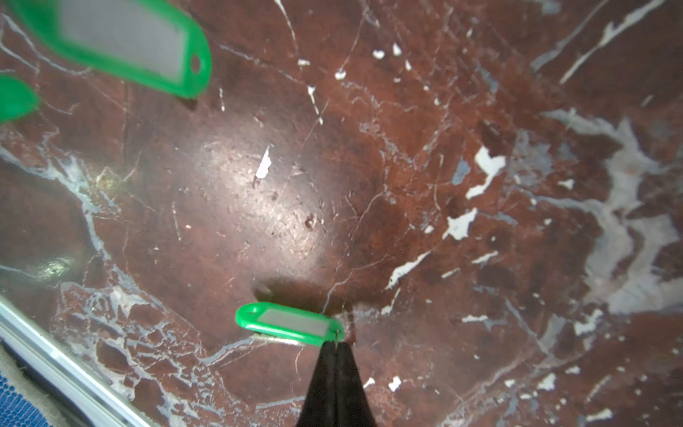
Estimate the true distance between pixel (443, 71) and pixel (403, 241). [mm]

61 millimetres

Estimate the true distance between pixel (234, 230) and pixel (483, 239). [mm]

108 millimetres

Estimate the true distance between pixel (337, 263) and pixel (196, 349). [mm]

98 millimetres

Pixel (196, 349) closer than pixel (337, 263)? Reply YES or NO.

NO

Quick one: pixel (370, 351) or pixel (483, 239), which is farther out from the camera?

Pixel (370, 351)

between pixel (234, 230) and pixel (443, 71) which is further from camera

Pixel (234, 230)

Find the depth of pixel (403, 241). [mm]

102 millimetres

